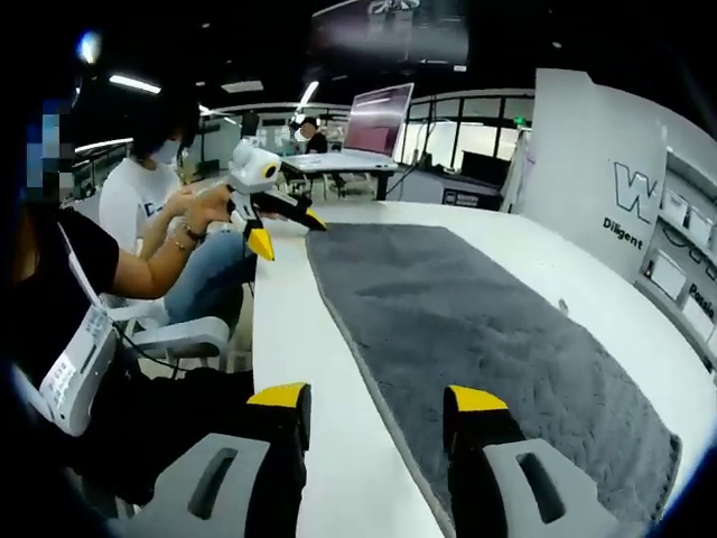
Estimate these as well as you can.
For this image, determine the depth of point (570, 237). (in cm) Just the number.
188.7
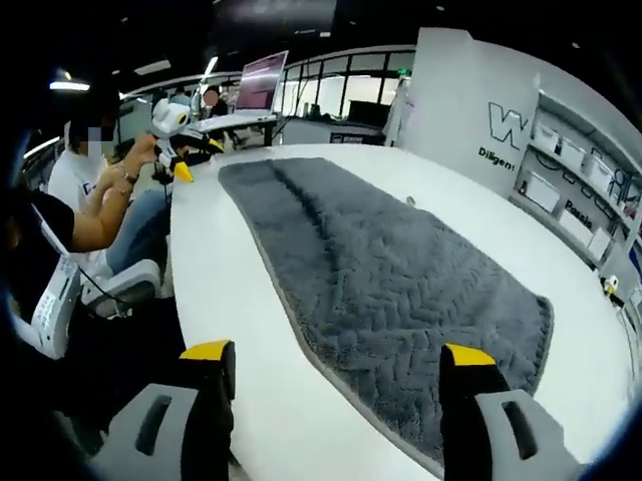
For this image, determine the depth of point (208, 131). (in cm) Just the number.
46.6
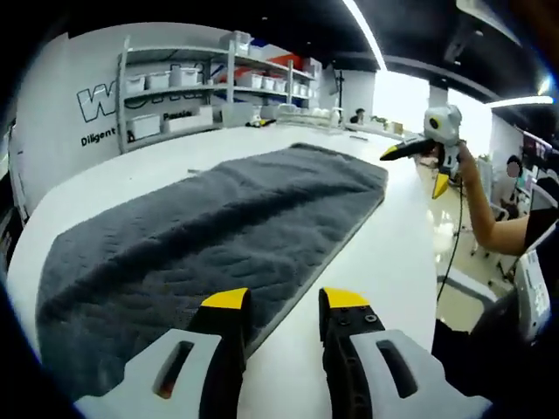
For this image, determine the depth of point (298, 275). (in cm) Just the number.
14.2
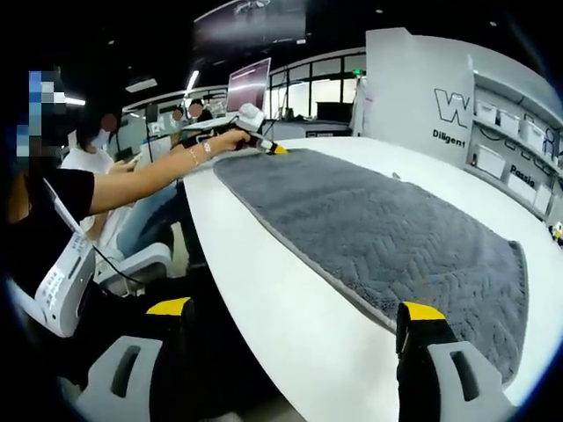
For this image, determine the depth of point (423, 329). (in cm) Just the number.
6.1
